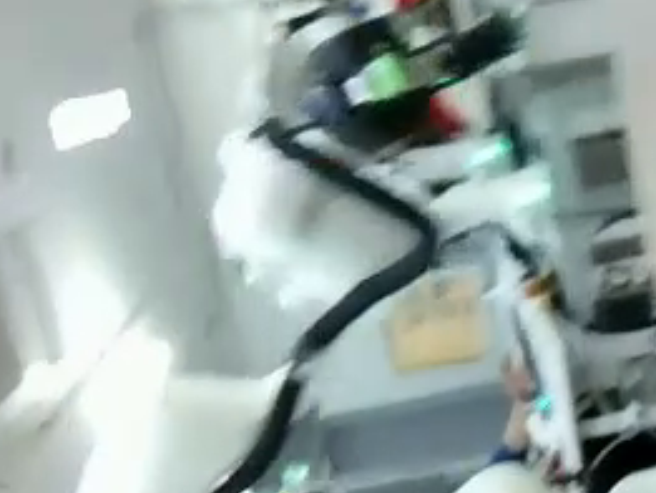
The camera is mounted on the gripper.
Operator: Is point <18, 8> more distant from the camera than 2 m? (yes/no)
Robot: yes
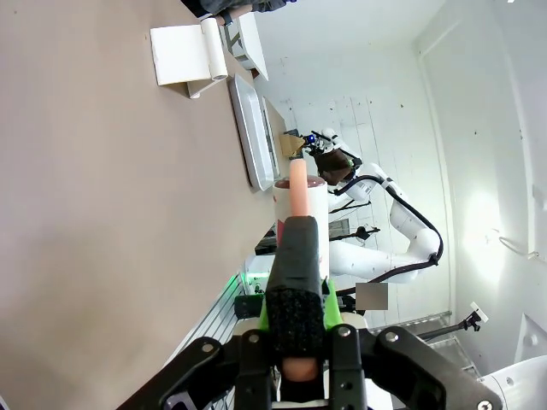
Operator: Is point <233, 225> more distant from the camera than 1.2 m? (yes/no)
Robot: no
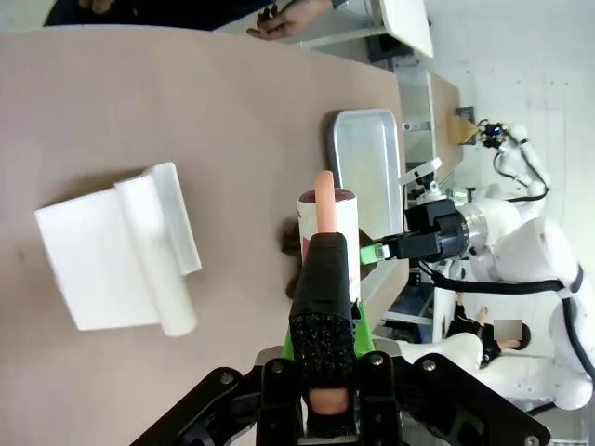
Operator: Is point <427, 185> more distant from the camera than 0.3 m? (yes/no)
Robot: yes
